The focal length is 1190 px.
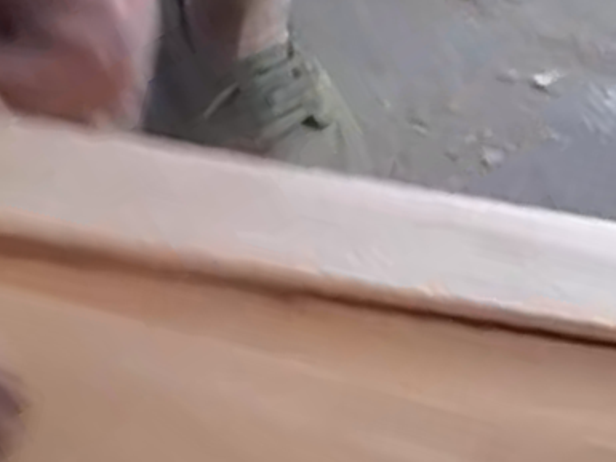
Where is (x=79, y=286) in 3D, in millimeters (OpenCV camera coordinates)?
(-69, 17, 353)

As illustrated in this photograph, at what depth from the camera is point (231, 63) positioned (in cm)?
66.6

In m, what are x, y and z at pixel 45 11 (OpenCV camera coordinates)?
(-0.085, -0.071, 0.385)

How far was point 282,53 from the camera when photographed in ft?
2.230

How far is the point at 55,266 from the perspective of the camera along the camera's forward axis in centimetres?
35.4

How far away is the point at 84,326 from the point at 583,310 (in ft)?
0.469

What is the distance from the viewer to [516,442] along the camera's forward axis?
328mm

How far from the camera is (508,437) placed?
32.9cm

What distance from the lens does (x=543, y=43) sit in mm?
762

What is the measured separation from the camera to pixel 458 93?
0.738m

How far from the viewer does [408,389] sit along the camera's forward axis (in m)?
0.334

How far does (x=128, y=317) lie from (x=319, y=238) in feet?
0.199

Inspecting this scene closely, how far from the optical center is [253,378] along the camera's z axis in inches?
13.35

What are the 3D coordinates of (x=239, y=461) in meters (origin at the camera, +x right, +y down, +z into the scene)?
(-0.019, 0.065, 0.330)
